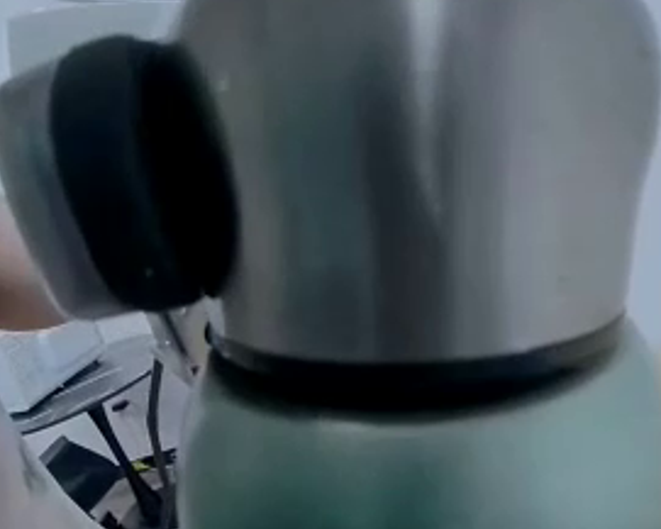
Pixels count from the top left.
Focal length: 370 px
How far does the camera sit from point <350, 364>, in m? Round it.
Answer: 0.08
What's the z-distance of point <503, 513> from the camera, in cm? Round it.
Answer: 6
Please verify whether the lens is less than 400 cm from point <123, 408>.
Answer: yes
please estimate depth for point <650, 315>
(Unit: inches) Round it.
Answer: 31
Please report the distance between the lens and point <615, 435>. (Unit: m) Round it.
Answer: 0.06
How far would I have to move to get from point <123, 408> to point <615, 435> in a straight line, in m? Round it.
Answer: 2.24
